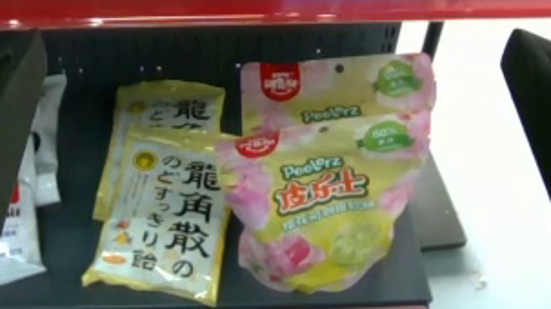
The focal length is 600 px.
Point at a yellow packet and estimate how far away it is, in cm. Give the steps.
Pixel: (160, 242)
Edges: (115, 203), (226, 222)
Size in the image = √((226 - 115)² + (222 - 203)²) = 113 px
True size ≈ 12.1 cm
Depth = focal length · true size / size in the image = 600 · 12.1 / 113 = 64.2 cm
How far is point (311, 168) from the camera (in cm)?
51.0
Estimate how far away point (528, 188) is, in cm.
133.5
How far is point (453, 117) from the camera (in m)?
1.486
